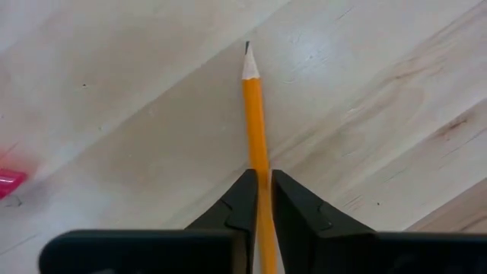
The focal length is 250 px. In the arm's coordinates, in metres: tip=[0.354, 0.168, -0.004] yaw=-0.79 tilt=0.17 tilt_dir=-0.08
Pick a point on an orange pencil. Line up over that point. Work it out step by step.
Orange pencil: at (256, 114)
Where the gripper would land: (264, 176)
Gap right in the image ≈ -0.005 m
Gap up in the image ≈ 0.029 m
Image right, in the arm's axes = (cos(yaw), sin(yaw)) = (cos(-0.79), sin(-0.79)) = (0.704, -0.710)
Image up, in the arm's axes = (-sin(yaw), cos(yaw)) = (0.710, 0.704)
Move = gap right · image right + gap up · image up = -0.005 · (0.704, -0.710) + 0.029 · (0.710, 0.704) = (0.017, 0.024) m
Goal = tip + move = (0.354, 0.168) + (0.017, 0.024) = (0.371, 0.192) m
Length of the move = √(0.017² + 0.024²) = 0.029 m
Lined up before moving (within 0.02 m)? 0.029 ≥ 0.02, so no
